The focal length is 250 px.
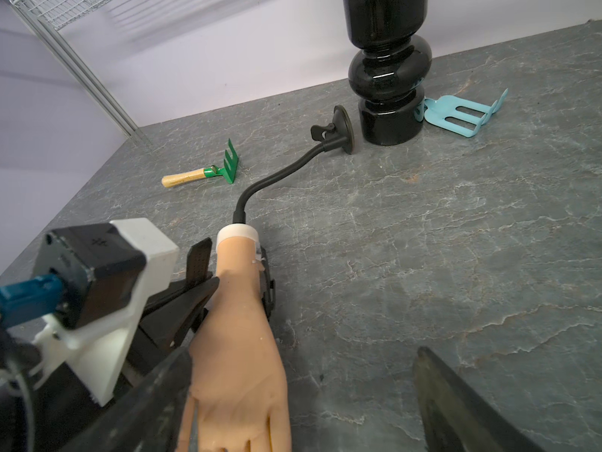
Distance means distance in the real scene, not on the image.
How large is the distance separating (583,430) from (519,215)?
16.8cm

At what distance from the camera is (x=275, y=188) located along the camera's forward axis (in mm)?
400

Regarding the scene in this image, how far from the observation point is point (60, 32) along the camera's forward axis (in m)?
0.62

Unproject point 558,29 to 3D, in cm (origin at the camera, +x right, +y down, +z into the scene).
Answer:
(42.8, -30.6, 41.4)

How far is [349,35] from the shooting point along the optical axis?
292 millimetres

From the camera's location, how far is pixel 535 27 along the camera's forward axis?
0.42 m

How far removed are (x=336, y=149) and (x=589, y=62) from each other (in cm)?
36.5

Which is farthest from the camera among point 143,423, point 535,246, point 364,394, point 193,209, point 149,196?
point 149,196

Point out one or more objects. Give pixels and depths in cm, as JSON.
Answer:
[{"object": "watch", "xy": [259, 257], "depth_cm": 27.4}, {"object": "black vase", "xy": [389, 97], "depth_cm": 31.9}]

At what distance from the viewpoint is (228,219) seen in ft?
1.29

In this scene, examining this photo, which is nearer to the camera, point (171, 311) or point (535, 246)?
point (171, 311)

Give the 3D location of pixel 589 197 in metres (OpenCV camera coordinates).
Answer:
(0.282, -0.026, 0.247)

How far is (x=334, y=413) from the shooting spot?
21.1 cm

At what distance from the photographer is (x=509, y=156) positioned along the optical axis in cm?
30.2

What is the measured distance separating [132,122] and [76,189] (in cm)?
24.4

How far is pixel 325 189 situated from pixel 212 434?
280 millimetres

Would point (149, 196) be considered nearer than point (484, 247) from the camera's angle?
No

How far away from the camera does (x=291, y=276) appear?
29.8 cm
